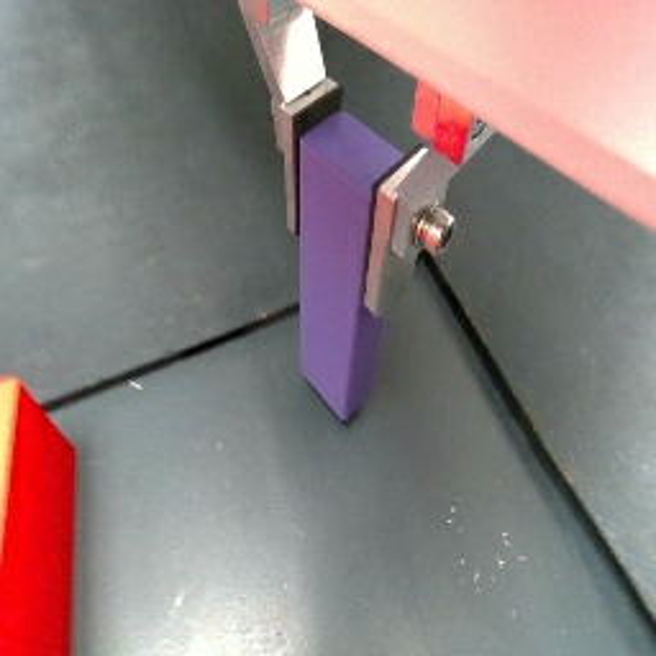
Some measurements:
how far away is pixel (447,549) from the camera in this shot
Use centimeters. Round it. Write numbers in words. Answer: Eighteen centimetres
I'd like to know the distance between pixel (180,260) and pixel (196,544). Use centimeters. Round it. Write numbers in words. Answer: Ten centimetres
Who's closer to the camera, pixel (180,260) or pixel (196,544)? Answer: Pixel (196,544)
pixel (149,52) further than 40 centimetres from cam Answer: No
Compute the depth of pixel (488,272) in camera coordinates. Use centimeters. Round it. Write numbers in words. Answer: Twenty-two centimetres
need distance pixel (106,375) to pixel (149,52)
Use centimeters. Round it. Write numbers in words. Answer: Twelve centimetres
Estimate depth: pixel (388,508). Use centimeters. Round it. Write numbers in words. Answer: Nineteen centimetres
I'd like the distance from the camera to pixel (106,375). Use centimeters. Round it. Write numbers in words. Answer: Twenty centimetres
